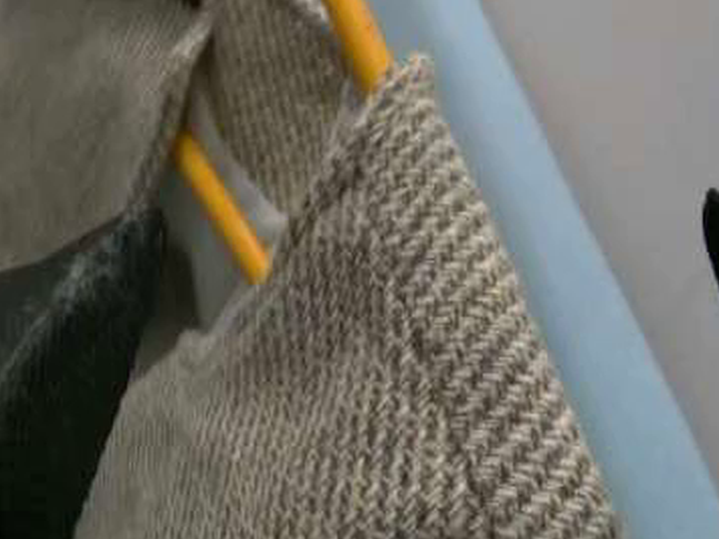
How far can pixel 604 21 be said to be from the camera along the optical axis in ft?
2.38

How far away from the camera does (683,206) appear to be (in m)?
0.62

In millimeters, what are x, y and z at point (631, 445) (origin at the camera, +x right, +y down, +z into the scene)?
(215, 104, 516)

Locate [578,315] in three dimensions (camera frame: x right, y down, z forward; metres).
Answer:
(0.197, 0.031, 0.584)

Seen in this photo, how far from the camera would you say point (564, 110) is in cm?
76.5

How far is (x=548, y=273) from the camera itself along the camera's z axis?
0.61 metres

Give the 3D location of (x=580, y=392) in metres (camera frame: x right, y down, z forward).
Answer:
(0.183, 0.076, 0.539)

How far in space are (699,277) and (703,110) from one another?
0.12 meters

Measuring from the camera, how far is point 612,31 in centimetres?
71.3

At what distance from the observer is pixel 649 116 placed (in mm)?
669

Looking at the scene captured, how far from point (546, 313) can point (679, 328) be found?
14.7 centimetres

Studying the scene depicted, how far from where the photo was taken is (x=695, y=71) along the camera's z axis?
2.043 ft

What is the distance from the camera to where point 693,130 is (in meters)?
0.62

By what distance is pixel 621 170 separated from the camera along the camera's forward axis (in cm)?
69.4
